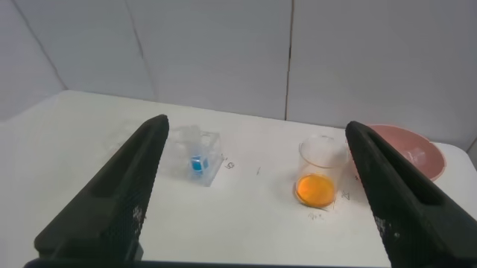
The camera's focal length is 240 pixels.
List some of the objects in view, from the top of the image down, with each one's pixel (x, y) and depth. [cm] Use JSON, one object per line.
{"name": "pink bowl", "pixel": [415, 147], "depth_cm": 45.2}
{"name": "clear plastic bag", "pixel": [191, 153], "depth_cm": 47.6}
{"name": "clear cup", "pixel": [323, 159], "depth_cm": 42.5}

